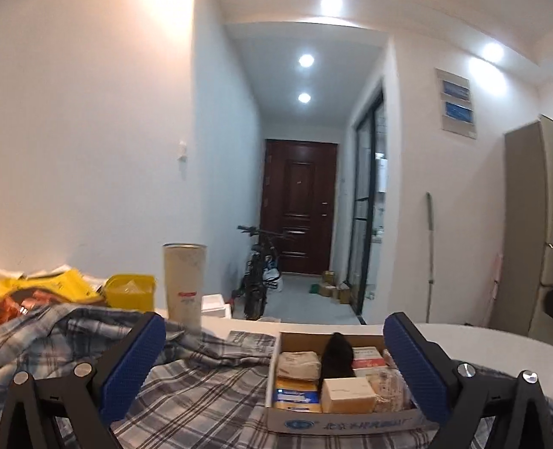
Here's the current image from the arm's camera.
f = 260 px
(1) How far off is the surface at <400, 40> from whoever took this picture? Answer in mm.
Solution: Approximately 1410 mm
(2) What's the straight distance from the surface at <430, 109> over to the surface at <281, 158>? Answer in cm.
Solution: Approximately 294.9 cm
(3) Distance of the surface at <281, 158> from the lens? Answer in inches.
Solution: Approximately 164.9 in
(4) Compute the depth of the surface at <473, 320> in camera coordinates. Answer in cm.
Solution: Approximately 139.4 cm
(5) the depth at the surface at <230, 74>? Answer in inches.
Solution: Approximately 75.5 in
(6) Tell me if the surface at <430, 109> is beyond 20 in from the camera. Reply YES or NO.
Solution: YES
